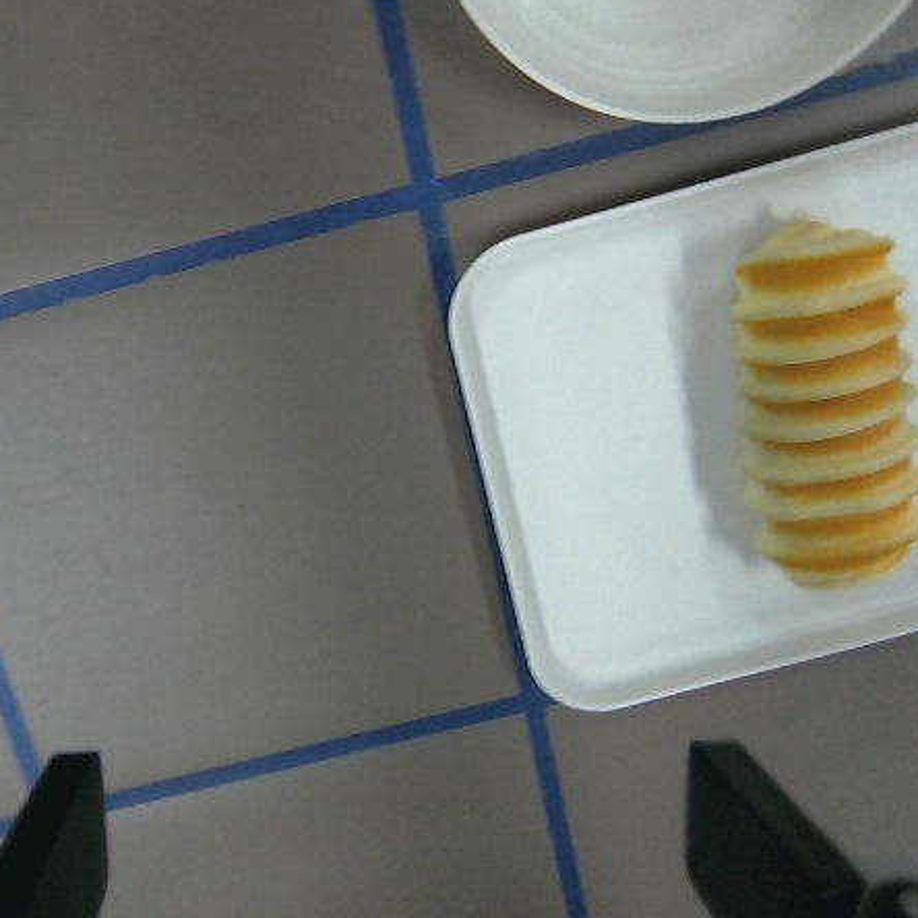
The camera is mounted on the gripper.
1. If the camera were level and pointing due north, would the white tray at <606, 464> be toward the west or east?
east
2. To bring the bread at <823, 402> to the middle of the view, should the image content be dragged left or right?
left
